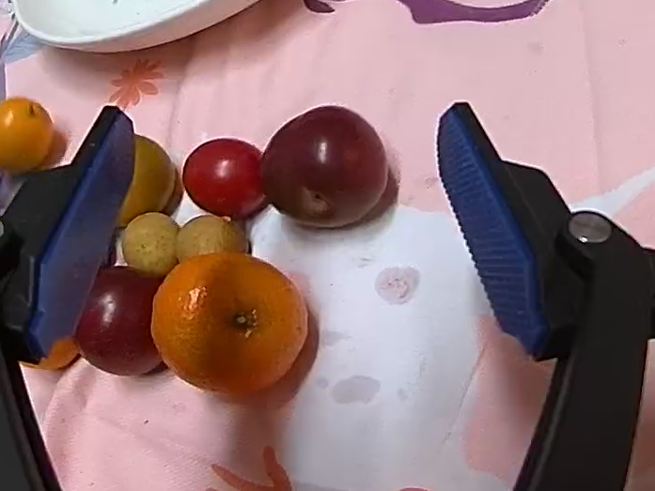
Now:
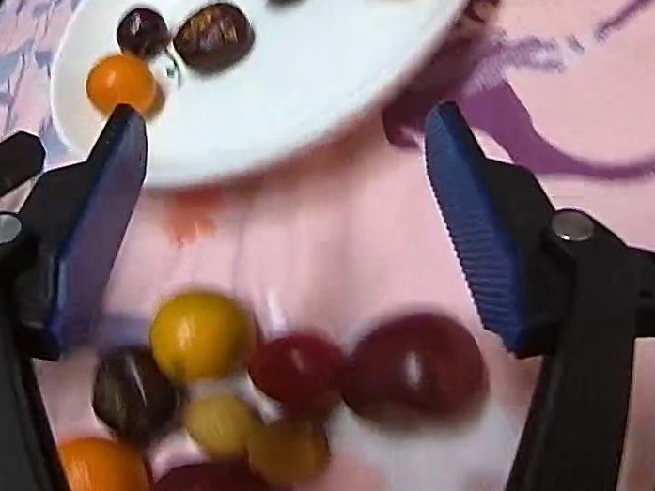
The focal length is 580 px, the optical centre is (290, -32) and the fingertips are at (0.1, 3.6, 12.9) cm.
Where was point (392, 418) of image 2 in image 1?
[312, 214]
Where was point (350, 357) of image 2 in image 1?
[268, 149]
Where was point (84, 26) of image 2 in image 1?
out of view
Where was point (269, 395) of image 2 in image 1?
[199, 206]
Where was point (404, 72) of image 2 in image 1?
out of view
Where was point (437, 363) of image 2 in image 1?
[342, 138]
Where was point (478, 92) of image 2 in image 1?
out of view
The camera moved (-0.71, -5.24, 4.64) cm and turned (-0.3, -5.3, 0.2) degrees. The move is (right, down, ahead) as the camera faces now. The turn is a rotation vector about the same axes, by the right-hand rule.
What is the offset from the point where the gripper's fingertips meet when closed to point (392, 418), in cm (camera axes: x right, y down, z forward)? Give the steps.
Match in image 1: (312, 214)
Lens distortion: too large to triangulate
Depth by eye: about 12.0 cm
Right of the camera: about 2.8 cm
Down from the camera: about 12.2 cm
Offset = (right, down, depth) - fingertips = (2.8, 12.2, 12.0) - (0.1, 3.6, 12.9) = (2.7, 8.6, -0.9) cm
Between the fingers? no
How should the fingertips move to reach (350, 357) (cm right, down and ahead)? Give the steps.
Match in image 1: (268, 149)
Lens distortion: too large to triangulate
Depth by eye: about 13.6 cm
Right of the camera: about 1.7 cm
Down from the camera: about 11.0 cm
Offset = (right, down, depth) - fingertips = (1.7, 11.0, 13.6) - (0.1, 3.6, 12.9) = (1.6, 7.4, 0.7) cm
Between the fingers? no
